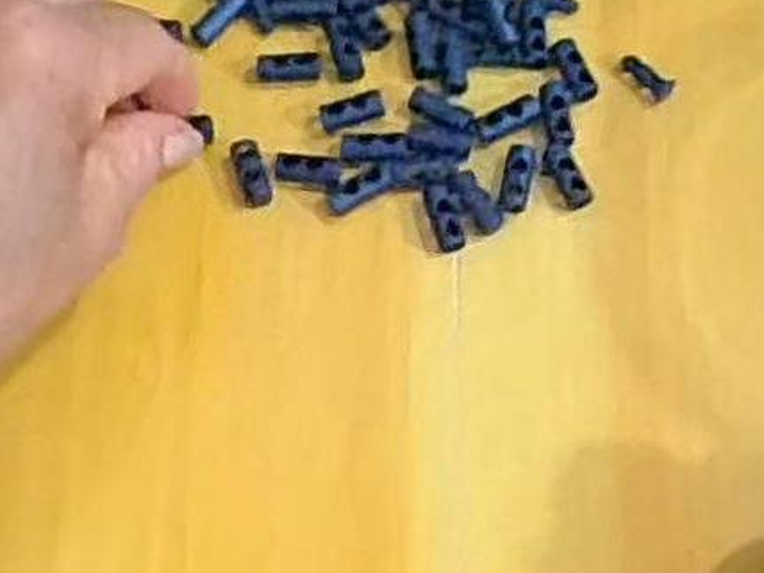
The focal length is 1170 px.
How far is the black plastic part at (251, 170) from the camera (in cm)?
32.5
